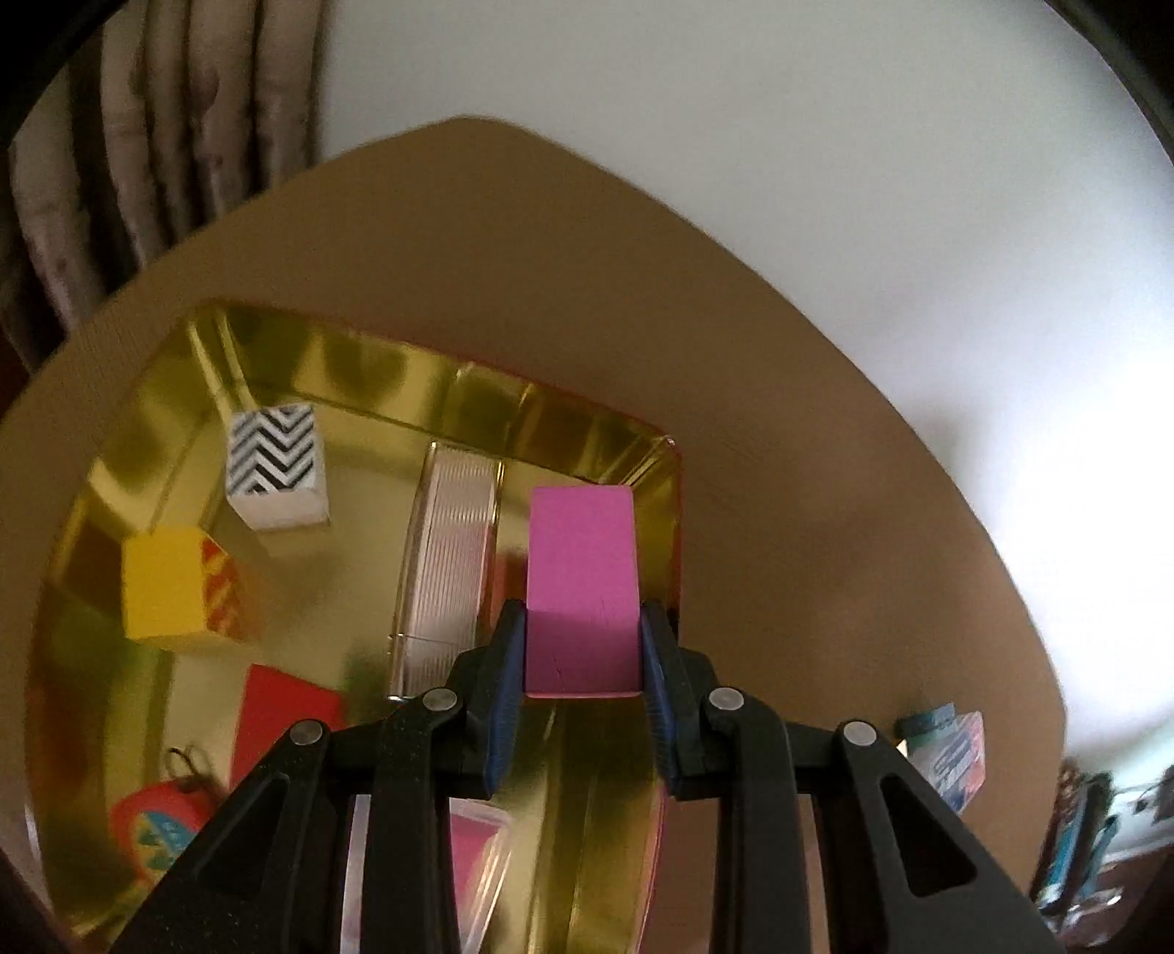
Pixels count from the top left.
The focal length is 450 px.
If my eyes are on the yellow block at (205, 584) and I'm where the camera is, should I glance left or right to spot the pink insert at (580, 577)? right
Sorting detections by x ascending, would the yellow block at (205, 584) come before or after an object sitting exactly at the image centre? before
